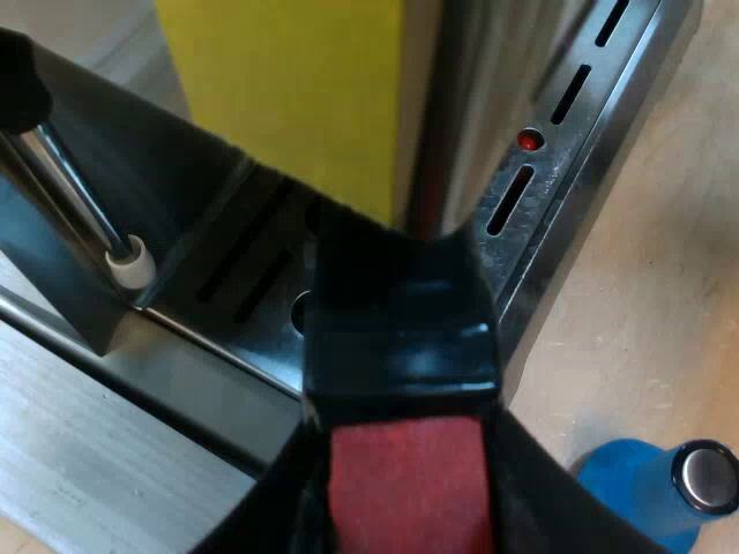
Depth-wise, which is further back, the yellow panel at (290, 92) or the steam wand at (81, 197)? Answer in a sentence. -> Comparing how far the yellow panel at (290, 92) and the steam wand at (81, 197) are from the camera, the farther is the steam wand.
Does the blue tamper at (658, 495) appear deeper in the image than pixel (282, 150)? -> yes
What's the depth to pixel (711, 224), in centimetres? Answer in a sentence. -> From the viewpoint of this photo, pixel (711, 224) is 34.6 cm away.
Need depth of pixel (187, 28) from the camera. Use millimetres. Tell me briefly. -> Along the camera's viewing axis, pixel (187, 28) is 69 mm out.
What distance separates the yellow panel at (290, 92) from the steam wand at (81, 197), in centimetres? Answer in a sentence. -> The steam wand at (81, 197) lies at a distance from the yellow panel at (290, 92) of about 14.3 cm.
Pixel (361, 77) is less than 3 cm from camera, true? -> no
